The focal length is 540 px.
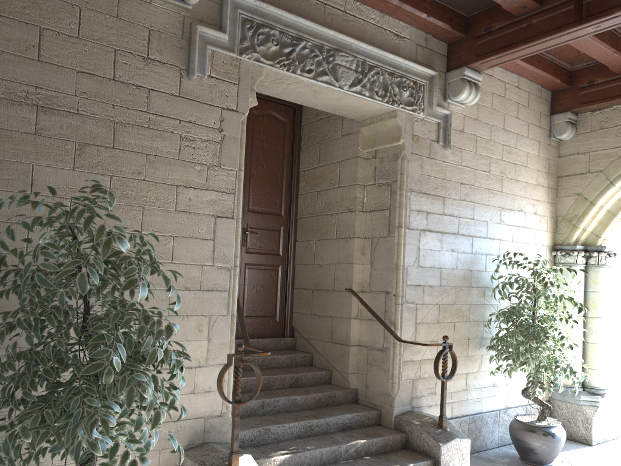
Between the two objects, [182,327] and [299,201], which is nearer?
[182,327]

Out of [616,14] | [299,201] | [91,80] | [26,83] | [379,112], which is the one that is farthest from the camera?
[299,201]

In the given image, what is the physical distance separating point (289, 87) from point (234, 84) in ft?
1.71

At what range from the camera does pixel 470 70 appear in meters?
3.98

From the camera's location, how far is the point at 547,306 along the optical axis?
4.01 m

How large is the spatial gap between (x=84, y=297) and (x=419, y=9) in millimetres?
2949

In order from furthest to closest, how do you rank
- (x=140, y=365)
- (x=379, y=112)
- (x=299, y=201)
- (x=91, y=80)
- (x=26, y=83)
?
1. (x=299, y=201)
2. (x=379, y=112)
3. (x=91, y=80)
4. (x=26, y=83)
5. (x=140, y=365)

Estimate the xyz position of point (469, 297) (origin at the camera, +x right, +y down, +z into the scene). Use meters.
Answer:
(1.26, 0.31, 4.25)

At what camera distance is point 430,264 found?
3980mm

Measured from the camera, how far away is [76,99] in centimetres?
252

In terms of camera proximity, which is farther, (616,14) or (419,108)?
(419,108)

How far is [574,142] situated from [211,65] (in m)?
3.57

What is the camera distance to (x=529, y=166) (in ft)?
15.6

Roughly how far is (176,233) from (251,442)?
1.34 metres

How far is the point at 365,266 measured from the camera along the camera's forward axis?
4072 mm

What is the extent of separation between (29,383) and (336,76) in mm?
2534

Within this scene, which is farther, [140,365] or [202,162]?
[202,162]

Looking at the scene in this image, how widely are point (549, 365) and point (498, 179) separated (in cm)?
157

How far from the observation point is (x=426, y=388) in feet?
13.0

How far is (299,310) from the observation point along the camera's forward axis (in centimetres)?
458

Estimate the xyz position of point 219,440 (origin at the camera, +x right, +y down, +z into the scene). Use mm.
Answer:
(-498, 1000, 2950)

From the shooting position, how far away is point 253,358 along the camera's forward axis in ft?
13.4

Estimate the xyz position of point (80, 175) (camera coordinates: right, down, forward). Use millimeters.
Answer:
(-1081, -387, 2524)
